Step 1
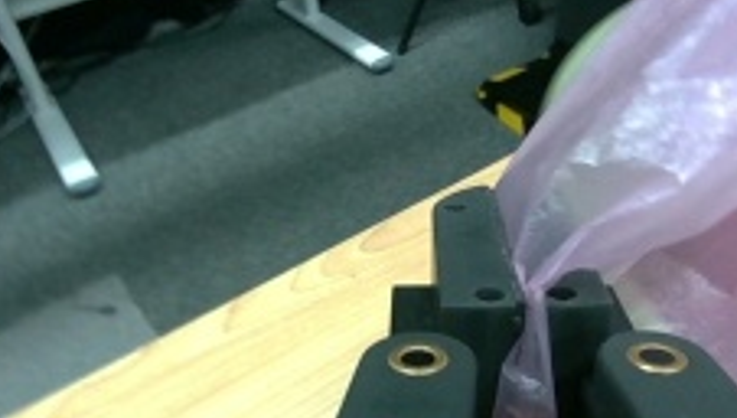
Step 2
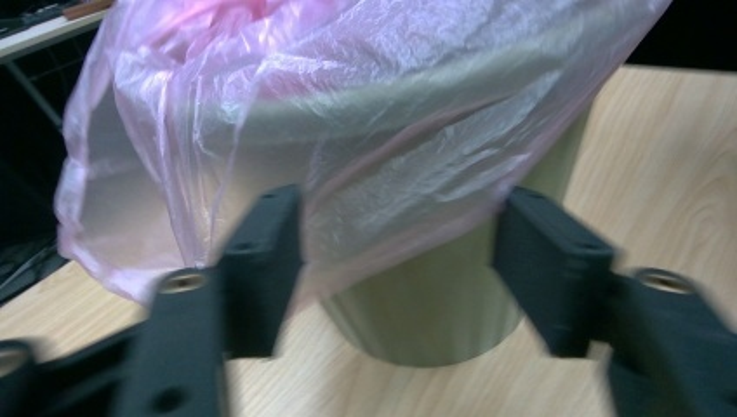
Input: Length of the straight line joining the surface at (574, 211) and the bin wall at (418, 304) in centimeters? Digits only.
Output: 20
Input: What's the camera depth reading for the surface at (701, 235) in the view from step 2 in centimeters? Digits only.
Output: 27
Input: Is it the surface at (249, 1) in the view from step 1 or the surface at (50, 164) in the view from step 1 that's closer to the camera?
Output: surface at (50, 164) in the view from step 1
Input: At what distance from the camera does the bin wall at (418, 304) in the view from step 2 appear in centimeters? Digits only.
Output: 19
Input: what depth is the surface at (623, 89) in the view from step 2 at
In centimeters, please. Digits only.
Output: 42
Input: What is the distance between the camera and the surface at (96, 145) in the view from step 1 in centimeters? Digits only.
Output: 171
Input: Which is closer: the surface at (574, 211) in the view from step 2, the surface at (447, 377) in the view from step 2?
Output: surface at (447, 377) in the view from step 2
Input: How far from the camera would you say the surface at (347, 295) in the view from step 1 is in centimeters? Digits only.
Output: 39
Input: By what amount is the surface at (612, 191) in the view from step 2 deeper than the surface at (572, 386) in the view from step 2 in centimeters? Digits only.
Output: 10
